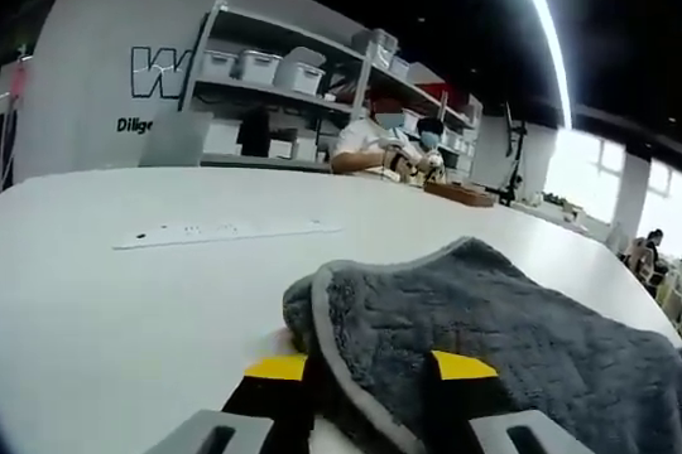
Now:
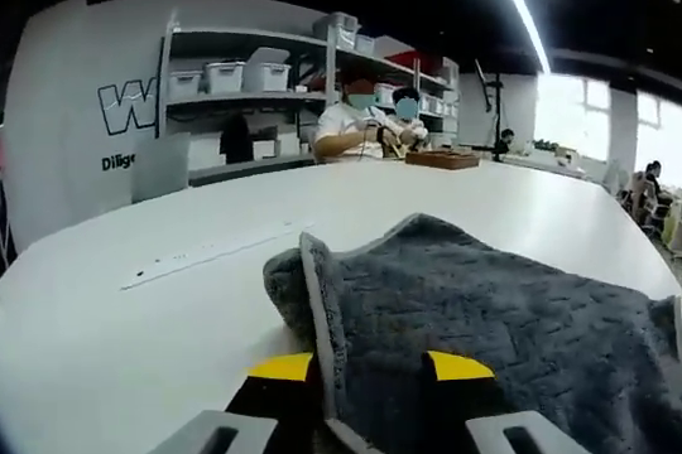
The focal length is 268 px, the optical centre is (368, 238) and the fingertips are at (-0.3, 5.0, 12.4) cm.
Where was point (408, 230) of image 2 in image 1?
[462, 250]
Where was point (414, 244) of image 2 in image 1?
[467, 266]
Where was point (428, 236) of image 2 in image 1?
[479, 261]
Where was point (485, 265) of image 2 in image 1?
[533, 300]
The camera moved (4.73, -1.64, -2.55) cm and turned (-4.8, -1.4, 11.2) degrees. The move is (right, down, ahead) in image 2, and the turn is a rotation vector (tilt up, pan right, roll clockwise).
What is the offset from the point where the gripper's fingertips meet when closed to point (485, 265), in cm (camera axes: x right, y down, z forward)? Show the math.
In image 1: (533, 300)
Lens distortion: too large to triangulate
Depth ~ 23.3 cm
Right of the camera ~ 10.9 cm
Down from the camera ~ 2.5 cm
From the fingertips = (right, down, depth) - fingertips = (10.9, 2.5, 23.3) - (-0.3, 5.0, 12.4) = (11.2, -2.5, 10.9) cm
Would the fingertips close on that exact spot? no
